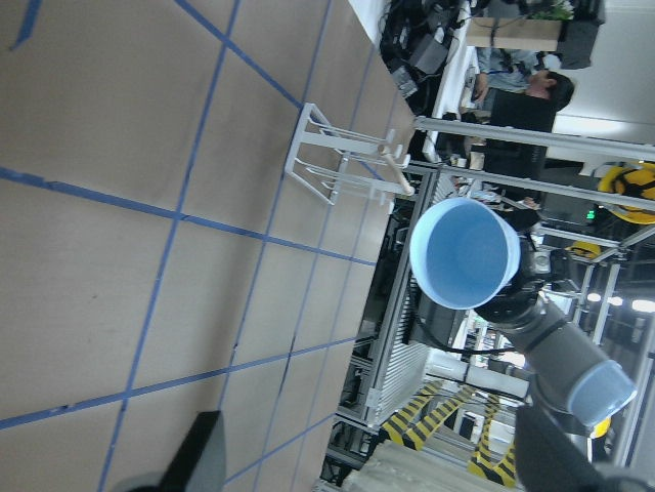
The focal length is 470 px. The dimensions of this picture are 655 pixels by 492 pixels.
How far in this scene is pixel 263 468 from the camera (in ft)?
3.48

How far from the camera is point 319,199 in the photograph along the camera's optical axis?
100.0 cm

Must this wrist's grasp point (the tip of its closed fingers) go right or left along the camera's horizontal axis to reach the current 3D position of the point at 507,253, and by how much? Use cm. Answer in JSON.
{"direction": "right", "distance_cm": 14.4}

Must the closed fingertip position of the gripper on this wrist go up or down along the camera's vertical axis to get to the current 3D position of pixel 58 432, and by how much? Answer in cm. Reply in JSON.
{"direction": "down", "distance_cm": 14.7}

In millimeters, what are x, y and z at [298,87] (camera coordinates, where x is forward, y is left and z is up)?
(811, 55, 274)

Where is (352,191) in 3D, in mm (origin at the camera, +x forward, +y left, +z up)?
(1131, -53, 135)

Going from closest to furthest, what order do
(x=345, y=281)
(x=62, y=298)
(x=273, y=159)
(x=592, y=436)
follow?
1. (x=62, y=298)
2. (x=592, y=436)
3. (x=273, y=159)
4. (x=345, y=281)

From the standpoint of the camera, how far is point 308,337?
1.12 meters

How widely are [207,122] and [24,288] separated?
0.30 metres

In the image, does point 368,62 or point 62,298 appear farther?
point 368,62

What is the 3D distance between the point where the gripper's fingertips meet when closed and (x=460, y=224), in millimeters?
323

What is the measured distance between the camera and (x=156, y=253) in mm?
599

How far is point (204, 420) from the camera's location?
13.8 cm

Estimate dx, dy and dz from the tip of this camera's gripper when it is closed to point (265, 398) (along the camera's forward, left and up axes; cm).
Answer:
(83.0, 14.7, -25.6)

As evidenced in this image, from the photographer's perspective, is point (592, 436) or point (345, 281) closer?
point (592, 436)

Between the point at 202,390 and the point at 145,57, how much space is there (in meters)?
0.50

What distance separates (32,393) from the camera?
0.48 meters

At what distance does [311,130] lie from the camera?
0.89m

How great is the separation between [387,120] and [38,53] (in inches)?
37.78

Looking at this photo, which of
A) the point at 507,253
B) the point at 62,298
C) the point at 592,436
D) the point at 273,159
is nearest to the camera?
the point at 507,253

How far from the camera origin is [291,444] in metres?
1.18

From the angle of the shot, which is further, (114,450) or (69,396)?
(114,450)

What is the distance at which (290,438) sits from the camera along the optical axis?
46.10 inches

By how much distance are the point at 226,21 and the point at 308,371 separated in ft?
2.70

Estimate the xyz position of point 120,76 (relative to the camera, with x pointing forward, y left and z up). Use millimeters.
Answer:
(491, 218, 178)

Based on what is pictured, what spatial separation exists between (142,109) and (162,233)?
154mm

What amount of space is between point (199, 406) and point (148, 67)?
0.52m
